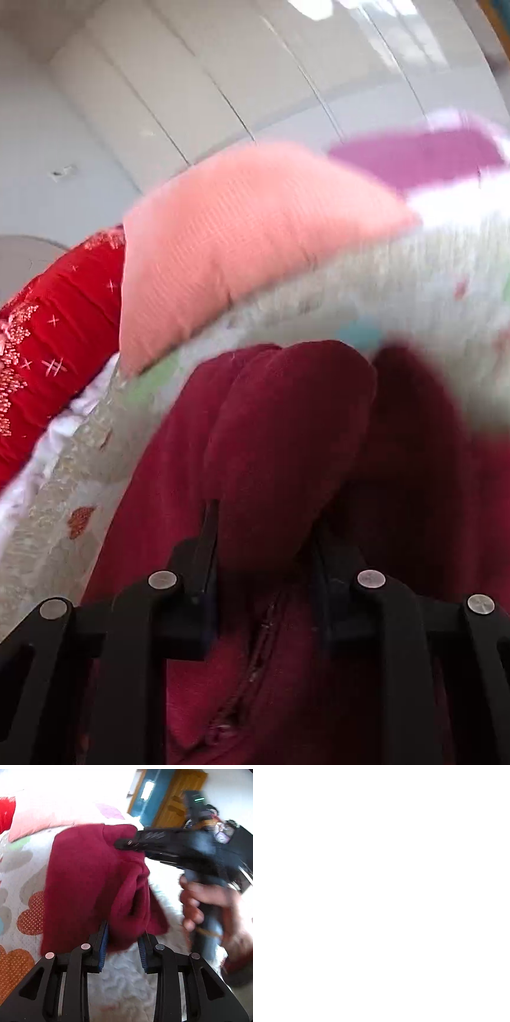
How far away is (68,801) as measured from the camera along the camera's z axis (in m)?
0.297

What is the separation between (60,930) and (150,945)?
0.100 metres

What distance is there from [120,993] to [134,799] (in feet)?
9.170

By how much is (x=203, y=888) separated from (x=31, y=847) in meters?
0.392

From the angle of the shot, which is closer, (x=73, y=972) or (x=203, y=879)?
(x=73, y=972)

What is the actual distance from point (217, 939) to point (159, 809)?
307.5 cm

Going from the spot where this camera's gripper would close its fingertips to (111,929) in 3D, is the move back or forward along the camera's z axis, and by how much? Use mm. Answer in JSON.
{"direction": "back", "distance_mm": 23}

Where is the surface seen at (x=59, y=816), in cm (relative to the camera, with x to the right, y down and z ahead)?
(-22.8, -27.6, 30.3)

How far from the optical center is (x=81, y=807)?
13.40 inches

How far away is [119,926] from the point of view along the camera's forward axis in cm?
10.6

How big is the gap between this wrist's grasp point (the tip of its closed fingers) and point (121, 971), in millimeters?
68

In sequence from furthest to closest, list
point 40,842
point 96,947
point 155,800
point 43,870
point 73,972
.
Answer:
1. point 155,800
2. point 40,842
3. point 43,870
4. point 96,947
5. point 73,972

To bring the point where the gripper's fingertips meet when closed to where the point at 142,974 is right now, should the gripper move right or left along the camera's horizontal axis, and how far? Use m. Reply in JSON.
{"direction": "right", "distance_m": 0.030}

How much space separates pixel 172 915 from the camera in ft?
0.775

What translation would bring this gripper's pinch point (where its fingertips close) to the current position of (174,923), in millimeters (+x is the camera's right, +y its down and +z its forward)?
(102, 20, 94)

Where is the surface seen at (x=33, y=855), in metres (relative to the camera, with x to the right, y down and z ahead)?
(-0.234, -0.101, 0.223)

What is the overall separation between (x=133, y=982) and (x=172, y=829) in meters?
0.189

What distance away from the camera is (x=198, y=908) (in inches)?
4.75

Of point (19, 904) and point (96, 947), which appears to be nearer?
point (96, 947)

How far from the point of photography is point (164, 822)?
219.8 cm

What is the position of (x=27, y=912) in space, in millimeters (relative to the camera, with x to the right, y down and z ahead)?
(-157, 27, 142)

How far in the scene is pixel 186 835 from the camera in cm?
8.9

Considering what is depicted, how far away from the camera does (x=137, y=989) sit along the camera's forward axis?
127mm

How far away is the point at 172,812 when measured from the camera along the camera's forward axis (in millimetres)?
1949

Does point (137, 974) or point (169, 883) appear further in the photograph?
point (169, 883)

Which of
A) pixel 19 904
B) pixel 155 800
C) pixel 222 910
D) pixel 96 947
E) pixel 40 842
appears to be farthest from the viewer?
pixel 155 800

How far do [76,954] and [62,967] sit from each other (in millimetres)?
15
